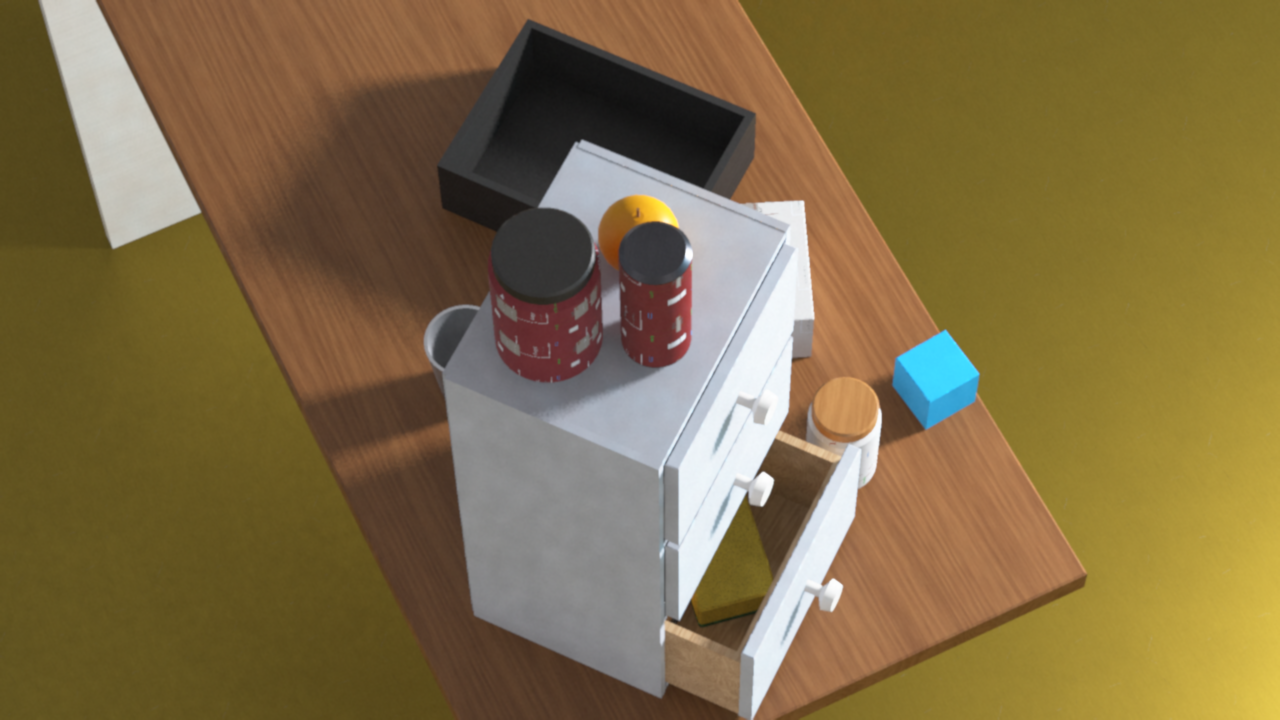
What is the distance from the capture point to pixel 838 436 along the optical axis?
2901 mm

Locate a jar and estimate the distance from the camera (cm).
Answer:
(846,421), 290.5 cm

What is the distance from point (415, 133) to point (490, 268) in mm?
721

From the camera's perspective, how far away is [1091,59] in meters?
4.29

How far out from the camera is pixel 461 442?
2647 millimetres

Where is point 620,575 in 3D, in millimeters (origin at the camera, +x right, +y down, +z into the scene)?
(-16, 171, 2722)

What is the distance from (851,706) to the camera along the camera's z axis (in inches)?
152.66

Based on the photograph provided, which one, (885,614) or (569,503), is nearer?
(569,503)

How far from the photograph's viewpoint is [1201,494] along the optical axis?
400.1cm

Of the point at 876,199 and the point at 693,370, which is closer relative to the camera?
the point at 693,370

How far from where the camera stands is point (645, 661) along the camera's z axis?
2850 millimetres

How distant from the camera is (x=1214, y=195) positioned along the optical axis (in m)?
4.20

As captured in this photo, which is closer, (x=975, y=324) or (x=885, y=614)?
(x=885, y=614)

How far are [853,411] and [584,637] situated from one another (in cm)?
29.9

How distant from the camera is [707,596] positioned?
2.90 metres

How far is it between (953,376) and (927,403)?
3.3 centimetres

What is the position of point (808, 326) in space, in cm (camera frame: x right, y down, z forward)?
(14.8, -2.9, 301.0)

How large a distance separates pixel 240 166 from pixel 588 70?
334 millimetres
